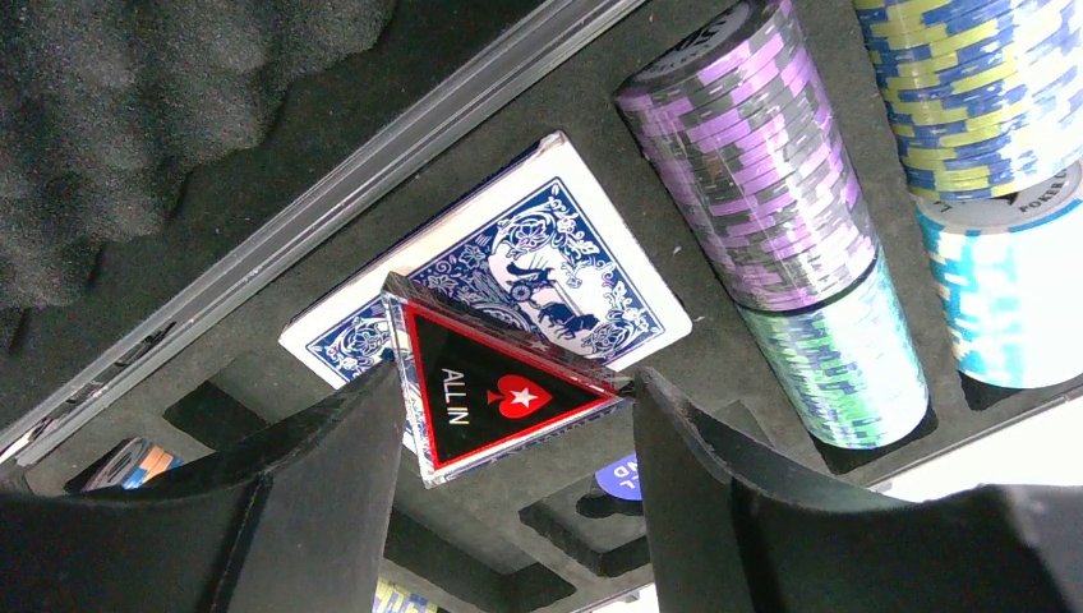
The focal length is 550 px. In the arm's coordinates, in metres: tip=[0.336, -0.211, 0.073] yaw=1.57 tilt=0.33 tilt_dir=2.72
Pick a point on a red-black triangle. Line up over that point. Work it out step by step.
Red-black triangle: pixel (464, 358)
Going straight down, the gripper lands at: (519, 375)
Offset right in the image ≈ -0.014 m
Offset up in the image ≈ 0.010 m
Image right, in the arm's axes = (cos(yaw), sin(yaw)) = (cos(1.57), sin(1.57)) = (0.001, 1.000)
Image up, in the arm's axes = (-sin(yaw), cos(yaw)) = (-1.000, 0.001)
Move = offset right · image right + offset up · image up = -0.014 · (0.001, 1.000) + 0.010 · (-1.000, 0.001) = (-0.010, -0.014) m
Target = tip + move = (0.336, -0.211) + (-0.010, -0.014) = (0.326, -0.225) m
Length of the move = √((-0.010)² + (-0.014)²) = 0.017 m
Already lined up (within 0.02 m)? 0.017 < 0.02, so yes
